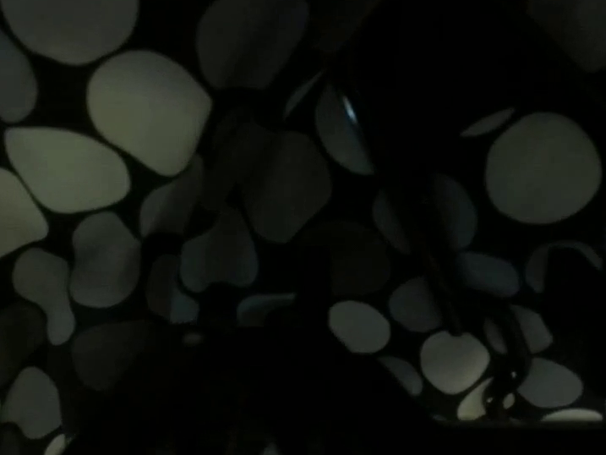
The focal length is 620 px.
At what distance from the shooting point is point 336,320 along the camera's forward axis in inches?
7.49

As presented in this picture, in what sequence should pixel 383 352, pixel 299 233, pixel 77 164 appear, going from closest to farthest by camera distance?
pixel 77 164, pixel 299 233, pixel 383 352

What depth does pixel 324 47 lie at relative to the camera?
13.2 cm

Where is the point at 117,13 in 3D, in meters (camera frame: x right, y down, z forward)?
(-0.038, -0.044, 0.127)

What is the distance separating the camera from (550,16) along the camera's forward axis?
135 millimetres

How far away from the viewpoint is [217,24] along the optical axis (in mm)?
129

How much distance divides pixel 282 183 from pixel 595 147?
0.079 m

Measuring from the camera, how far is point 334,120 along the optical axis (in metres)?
0.153

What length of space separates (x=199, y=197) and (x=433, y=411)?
0.366 feet

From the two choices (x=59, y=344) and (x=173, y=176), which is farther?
(x=59, y=344)

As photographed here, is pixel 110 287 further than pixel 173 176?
Yes

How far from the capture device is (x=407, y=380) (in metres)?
0.204

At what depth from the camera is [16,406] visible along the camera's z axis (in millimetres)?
203

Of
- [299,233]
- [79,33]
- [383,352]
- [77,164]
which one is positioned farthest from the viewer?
[383,352]

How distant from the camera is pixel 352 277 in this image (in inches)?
7.12

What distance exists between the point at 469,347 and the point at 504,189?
5.9 cm

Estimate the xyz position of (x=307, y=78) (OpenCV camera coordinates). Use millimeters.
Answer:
(1, -33, 136)

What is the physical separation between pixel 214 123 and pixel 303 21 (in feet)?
0.106

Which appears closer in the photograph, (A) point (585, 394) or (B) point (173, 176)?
(B) point (173, 176)

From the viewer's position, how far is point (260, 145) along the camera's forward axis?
15.1 centimetres

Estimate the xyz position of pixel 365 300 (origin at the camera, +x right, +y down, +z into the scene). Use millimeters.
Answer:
(19, 22, 186)

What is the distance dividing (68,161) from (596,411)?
18.0 centimetres

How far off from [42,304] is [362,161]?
99 millimetres
